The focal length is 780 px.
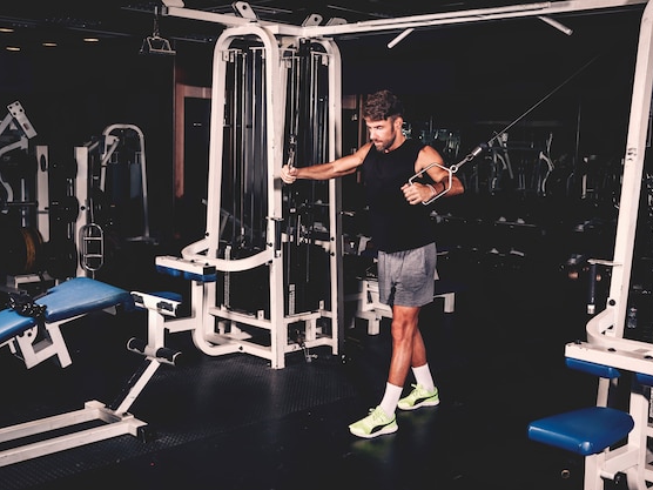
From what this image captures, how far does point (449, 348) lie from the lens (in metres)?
4.92

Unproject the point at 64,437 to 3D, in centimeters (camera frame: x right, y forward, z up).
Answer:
(-104, 309, -76)

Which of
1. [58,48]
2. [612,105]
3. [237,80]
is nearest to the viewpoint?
[237,80]

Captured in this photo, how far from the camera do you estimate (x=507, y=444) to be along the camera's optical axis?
3.31m

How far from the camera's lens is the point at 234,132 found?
4607 mm

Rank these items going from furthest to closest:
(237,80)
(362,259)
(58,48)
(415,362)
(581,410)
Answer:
(58,48)
(362,259)
(237,80)
(415,362)
(581,410)

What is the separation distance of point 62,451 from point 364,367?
1.84 meters

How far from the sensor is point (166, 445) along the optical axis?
3193 millimetres

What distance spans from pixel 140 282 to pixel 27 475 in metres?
4.18

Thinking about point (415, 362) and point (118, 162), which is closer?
point (415, 362)

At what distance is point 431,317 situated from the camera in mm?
5752

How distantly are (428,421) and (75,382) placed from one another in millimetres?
1816

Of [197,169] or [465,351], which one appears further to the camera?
[197,169]

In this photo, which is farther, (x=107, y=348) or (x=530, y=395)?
(x=107, y=348)

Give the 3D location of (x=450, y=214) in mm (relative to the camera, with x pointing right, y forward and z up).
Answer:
(1328, 8355, 327)

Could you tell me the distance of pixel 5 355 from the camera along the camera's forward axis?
4564 mm

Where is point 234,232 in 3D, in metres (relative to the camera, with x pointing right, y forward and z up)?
(-0.54, 4.53, 0.08)

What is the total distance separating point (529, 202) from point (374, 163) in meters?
4.69

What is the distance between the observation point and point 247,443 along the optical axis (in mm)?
3239

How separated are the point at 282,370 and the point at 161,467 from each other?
4.51 ft

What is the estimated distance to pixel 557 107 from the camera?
7.74 metres

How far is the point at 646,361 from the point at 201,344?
108 inches

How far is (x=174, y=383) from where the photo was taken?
4041 millimetres
